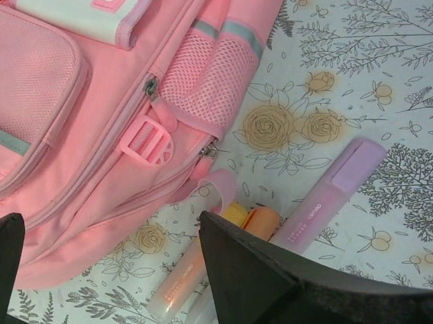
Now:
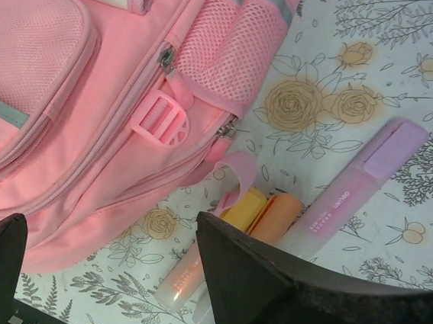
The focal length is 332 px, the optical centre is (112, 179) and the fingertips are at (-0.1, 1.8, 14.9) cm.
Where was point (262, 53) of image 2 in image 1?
[236, 82]
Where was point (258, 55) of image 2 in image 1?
[233, 83]
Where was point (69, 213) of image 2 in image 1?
[65, 228]
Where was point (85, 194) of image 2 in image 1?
[80, 210]
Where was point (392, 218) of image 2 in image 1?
[361, 228]
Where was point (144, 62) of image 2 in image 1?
[131, 91]
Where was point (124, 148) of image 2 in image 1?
[115, 168]
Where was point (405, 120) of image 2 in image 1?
[366, 139]
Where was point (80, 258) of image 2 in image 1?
[75, 273]
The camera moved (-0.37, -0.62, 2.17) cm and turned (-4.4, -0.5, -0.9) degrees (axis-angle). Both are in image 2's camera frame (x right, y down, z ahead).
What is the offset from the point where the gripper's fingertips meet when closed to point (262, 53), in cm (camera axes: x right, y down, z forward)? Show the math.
Same point in image 1: (236, 82)
Lens distortion: small
With the camera's turn undone = (236, 82) rotated by (4.4, 0.5, 0.9) degrees = (244, 55)
Parallax in x = 244 - 262 = -18 px
Pixels from centre = 244 - 112 = 132 px
Depth = (focal length * move right - pixels from centre * move ahead) / parallax = (332 * (-0.37) - 132 * 2.17) / (-18) = (-122.84 - 286.44) / (-18) = -409.28 / (-18) = 22.7 cm
Right of the camera: about 10.4 cm
Down from the camera: about -8.7 cm
From the fingertips = (right, down, depth) - fingertips = (10.4, -8.7, 22.7) - (-0.1, 1.8, 14.9) = (10.5, -10.5, 7.8) cm
Would the fingertips close on that exact spot? no
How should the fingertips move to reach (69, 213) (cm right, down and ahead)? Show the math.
Same point in image 1: (65, 228)
Lens distortion: small, but the point shifts too little to triangulate reliably
Estimated depth: about 23.3 cm
Right of the camera = (x - centre x) * depth / focal length = (69 - 112) * 23.3 / 332 = -3.0 cm
Down from the camera = (y - centre y) * depth / focal length = (213 - 179) * 23.3 / 332 = 2.4 cm
From the fingertips = (right, down, depth) - fingertips = (-3.0, 2.4, 23.3) - (-0.1, 1.8, 14.9) = (-2.9, 0.6, 8.4) cm
Would the fingertips close on that exact spot? no
